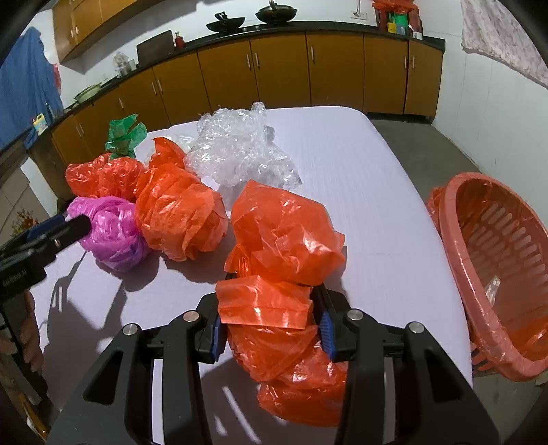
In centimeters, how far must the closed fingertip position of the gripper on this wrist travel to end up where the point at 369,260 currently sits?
6.9

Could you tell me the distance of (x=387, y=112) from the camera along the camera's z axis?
1.36 metres

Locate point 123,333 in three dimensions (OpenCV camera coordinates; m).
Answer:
(-0.057, 0.042, 0.057)

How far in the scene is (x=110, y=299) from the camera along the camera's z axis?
5.52 inches

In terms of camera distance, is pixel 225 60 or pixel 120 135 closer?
pixel 120 135

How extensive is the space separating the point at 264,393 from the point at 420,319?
0.11 m

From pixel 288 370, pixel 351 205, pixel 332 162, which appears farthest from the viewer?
pixel 332 162

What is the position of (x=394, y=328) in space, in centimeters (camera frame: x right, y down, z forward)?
(4.8, 4.3, 6.7)

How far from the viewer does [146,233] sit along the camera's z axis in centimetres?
12.6

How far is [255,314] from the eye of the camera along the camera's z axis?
72mm

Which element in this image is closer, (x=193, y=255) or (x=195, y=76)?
(x=193, y=255)

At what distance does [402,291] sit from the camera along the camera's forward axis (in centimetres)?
12.0

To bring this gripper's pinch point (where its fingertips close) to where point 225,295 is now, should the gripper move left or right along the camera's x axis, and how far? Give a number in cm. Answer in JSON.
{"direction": "left", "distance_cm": 2.1}

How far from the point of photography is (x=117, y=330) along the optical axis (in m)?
0.12

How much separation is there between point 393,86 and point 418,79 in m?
0.26

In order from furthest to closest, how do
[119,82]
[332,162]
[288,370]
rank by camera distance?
[119,82] > [332,162] > [288,370]

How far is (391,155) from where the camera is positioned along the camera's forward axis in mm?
225

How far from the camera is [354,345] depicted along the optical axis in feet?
0.20

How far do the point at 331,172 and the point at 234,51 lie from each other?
1438mm

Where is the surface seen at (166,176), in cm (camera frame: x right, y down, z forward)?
(-7.5, -3.2, 13.1)

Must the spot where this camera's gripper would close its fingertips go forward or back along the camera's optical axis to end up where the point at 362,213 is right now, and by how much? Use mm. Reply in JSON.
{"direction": "forward", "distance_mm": 41}

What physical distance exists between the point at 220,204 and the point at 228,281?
0.07 meters

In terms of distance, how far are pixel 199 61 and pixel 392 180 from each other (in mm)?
1561

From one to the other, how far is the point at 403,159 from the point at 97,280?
4.561 feet

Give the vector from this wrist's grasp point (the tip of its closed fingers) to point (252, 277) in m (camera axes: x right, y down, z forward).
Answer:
(-0.009, -0.015, -0.049)

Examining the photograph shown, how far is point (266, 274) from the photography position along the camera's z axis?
83mm
